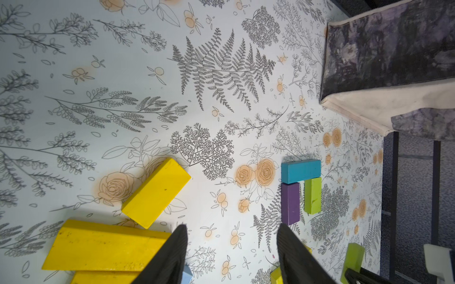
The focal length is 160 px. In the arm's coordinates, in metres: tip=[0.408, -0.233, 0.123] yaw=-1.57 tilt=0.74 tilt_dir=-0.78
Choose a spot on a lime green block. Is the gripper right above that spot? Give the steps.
Lime green block: pixel (313, 184)
Where the gripper would land: (181, 191)
Error right in the picture ~ 0.229 m
Error up in the picture ~ -0.017 m (measured in the arm's xy plane; from this camera angle, the point appears above the landing spot)
Picture right, in the arm's axes = (cos(yaw), sin(yaw)) = (cos(-1.57), sin(-1.57)) = (0.001, -1.000)
Picture up, in the arm's axes = (-sin(yaw), cos(yaw)) = (1.000, 0.001)
Move = error right * picture right + error up * picture up = 0.229 * (0.001, -1.000) + (-0.017) * (1.000, 0.001) = (-0.017, -0.229) m
Target = tip + move = (0.408, -0.233) + (-0.017, -0.229) = (0.391, -0.462) m
Length of the move = sqrt((-0.017)**2 + (-0.229)**2) = 0.230 m
Lined up (within 0.02 m)? 0.230 >= 0.02, so no
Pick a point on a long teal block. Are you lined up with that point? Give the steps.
Long teal block: pixel (299, 170)
Where the gripper would land: (181, 191)
Error right in the picture ~ 0.188 m
Error up in the picture ~ 0.009 m
Picture right, in the arm's axes = (cos(yaw), sin(yaw)) = (cos(-1.57), sin(-1.57)) = (0.001, -1.000)
Picture up, in the arm's axes = (-sin(yaw), cos(yaw)) = (1.000, 0.001)
Move = error right * picture right + error up * picture up = 0.188 * (0.001, -1.000) + 0.009 * (1.000, 0.001) = (0.009, -0.188) m
Target = tip + move = (0.408, -0.233) + (0.009, -0.188) = (0.417, -0.421) m
Length of the move = sqrt(0.009**2 + (-0.188)**2) = 0.188 m
Lined up (within 0.02 m)? 0.188 >= 0.02, so no
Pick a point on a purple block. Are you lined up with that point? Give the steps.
Purple block: pixel (289, 189)
Where the gripper would land: (181, 191)
Error right in the picture ~ 0.166 m
Error up in the picture ~ -0.017 m
Picture right, in the arm's axes = (cos(yaw), sin(yaw)) = (cos(-1.57), sin(-1.57)) = (0.001, -1.000)
Picture up, in the arm's axes = (-sin(yaw), cos(yaw)) = (1.000, 0.001)
Move = error right * picture right + error up * picture up = 0.166 * (0.001, -1.000) + (-0.017) * (1.000, 0.001) = (-0.017, -0.166) m
Target = tip + move = (0.408, -0.233) + (-0.017, -0.166) = (0.391, -0.399) m
Length of the move = sqrt((-0.017)**2 + (-0.166)**2) = 0.167 m
Lined up (within 0.02 m)? 0.167 >= 0.02, so no
